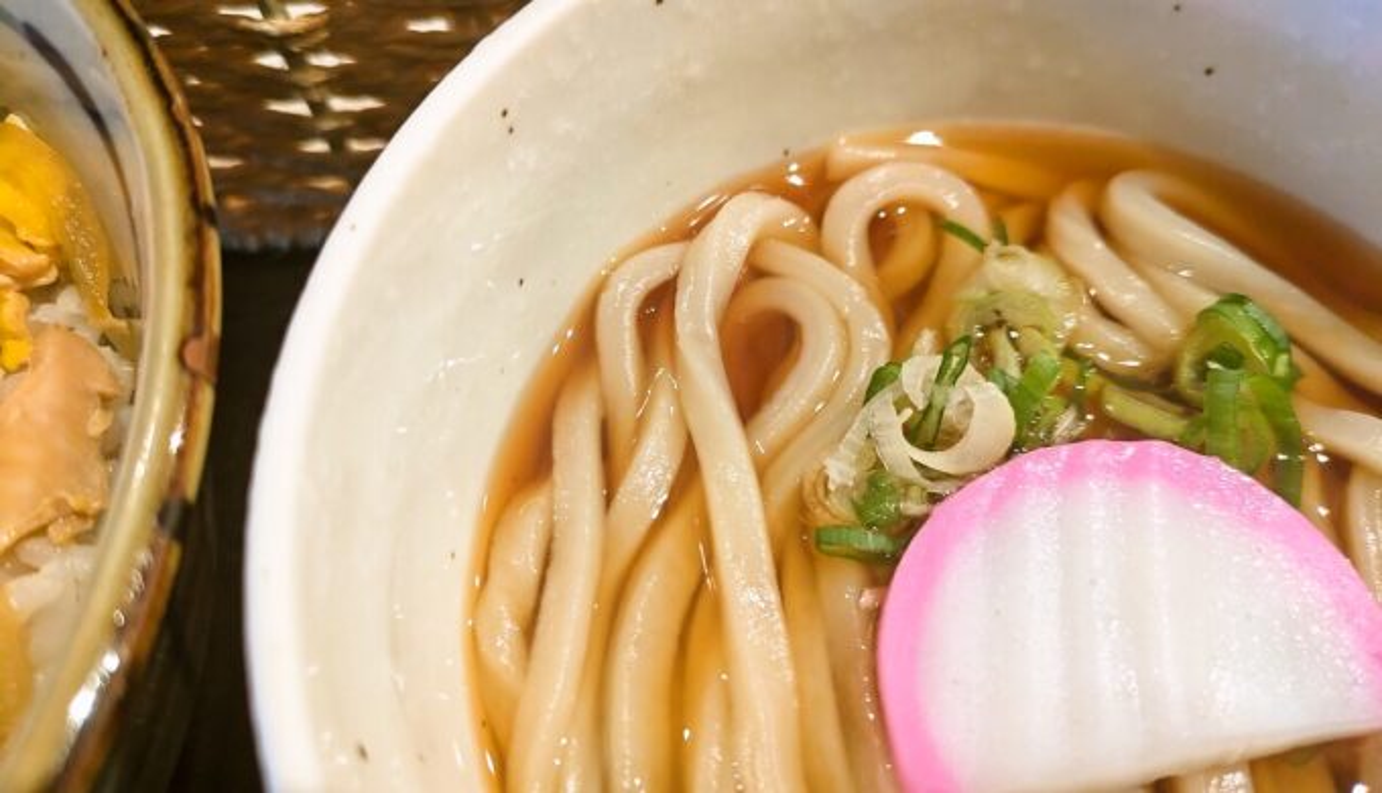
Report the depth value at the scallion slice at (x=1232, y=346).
0.207m
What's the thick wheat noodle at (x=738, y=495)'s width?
0.006m
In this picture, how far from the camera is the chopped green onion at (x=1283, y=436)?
0.204m
